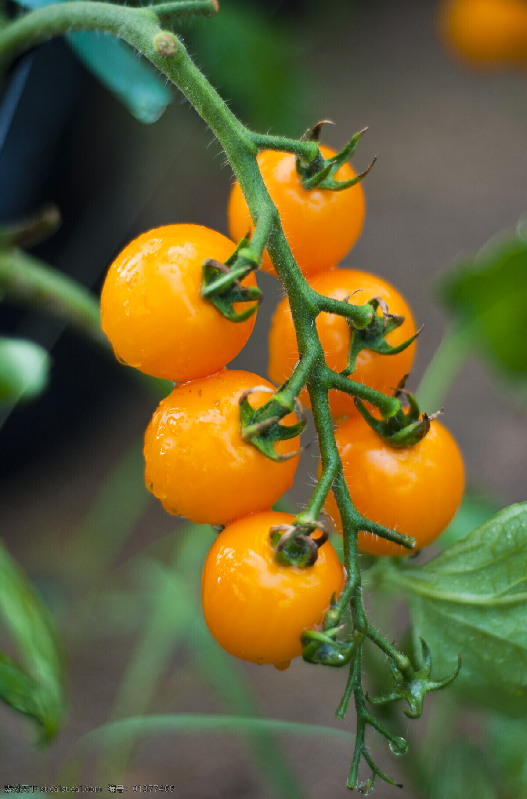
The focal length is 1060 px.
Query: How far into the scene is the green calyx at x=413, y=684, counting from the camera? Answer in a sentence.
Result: The camera is separated from the green calyx at x=413, y=684 by 19.0 cm.
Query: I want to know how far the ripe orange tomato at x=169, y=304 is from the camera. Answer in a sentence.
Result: The scene depth at the ripe orange tomato at x=169, y=304 is 18.3 cm.
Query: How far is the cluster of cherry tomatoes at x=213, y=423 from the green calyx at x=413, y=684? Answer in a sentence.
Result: Measured point to point, the cluster of cherry tomatoes at x=213, y=423 and the green calyx at x=413, y=684 are 5.9 cm apart.
